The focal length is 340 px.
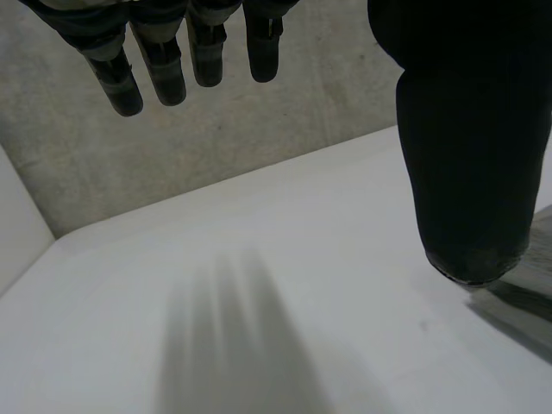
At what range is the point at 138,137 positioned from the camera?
62.4 centimetres

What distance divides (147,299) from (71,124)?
16.64 inches

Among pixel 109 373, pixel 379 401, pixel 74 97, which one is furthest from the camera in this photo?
pixel 74 97

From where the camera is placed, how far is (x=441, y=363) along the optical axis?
0.183 m

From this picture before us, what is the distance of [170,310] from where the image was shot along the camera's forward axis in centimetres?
30.9

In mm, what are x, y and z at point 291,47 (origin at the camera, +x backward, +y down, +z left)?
(-632, -304, -28)

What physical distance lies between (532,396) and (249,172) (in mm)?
580

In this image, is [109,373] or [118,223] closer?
[109,373]

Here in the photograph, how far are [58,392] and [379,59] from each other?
714mm

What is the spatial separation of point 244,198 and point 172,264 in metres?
0.185

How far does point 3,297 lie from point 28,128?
0.300m

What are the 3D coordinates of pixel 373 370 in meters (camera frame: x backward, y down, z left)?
(-0.192, 0.092, -0.055)

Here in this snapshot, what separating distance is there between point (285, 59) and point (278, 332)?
0.541 meters

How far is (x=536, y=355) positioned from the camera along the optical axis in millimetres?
172

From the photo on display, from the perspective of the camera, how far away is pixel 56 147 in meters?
0.600

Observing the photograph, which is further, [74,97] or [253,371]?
[74,97]

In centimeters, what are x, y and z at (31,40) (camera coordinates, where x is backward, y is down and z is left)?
(-54.4, -27.5, 39.7)

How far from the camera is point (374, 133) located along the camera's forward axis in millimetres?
713

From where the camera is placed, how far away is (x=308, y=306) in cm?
26.1

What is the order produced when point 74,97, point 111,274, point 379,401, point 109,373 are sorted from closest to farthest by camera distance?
point 379,401 < point 109,373 < point 111,274 < point 74,97

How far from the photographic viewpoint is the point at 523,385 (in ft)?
0.524

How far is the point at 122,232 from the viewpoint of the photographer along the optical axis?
1.819 ft

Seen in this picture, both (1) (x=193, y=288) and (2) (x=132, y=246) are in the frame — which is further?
(2) (x=132, y=246)
